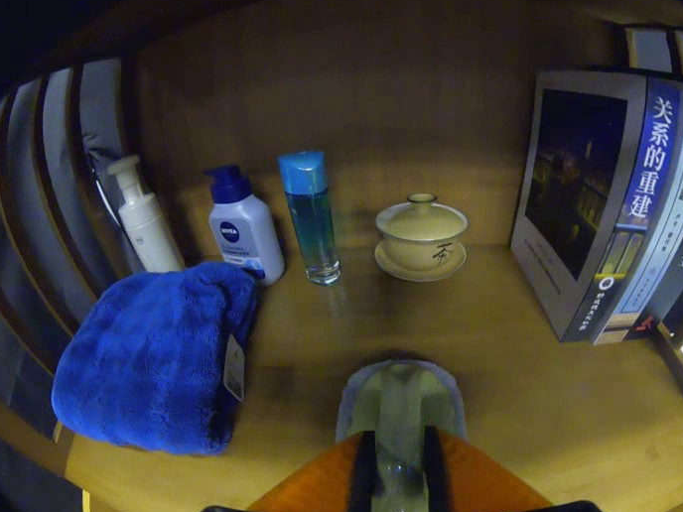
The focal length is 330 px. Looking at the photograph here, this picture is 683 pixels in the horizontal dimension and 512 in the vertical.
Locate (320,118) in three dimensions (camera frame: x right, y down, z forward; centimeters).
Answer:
(-2.8, -16.5, 31.2)

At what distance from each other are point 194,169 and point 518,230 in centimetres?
39.0

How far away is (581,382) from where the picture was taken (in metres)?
0.182

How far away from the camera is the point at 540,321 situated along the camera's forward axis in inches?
9.77

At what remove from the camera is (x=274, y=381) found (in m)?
0.233

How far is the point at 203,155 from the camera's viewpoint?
34.5cm

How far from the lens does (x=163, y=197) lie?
380 millimetres

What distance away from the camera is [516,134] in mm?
289

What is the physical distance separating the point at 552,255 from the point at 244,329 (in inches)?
11.05

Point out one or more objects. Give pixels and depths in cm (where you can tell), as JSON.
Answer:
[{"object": "pale lidded cup", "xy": [421, 230], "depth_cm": 28.3}, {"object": "light blue cap", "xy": [303, 175], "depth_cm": 26.3}, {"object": "white pump bottle", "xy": [143, 220], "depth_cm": 30.0}, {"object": "wooden countertop", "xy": [510, 374], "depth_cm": 20.6}, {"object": "wooden back wall", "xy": [371, 86], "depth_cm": 28.5}, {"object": "clear glass", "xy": [399, 434]}]

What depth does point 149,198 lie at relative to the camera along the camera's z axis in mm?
300

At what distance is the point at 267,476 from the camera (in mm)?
160

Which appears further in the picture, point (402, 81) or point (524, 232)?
point (524, 232)

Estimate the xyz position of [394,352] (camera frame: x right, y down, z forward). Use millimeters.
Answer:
(41, 88, 245)

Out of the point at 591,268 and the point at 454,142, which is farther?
the point at 454,142

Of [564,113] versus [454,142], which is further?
[454,142]

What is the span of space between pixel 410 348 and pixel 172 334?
184 mm

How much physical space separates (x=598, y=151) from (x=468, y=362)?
0.213 m
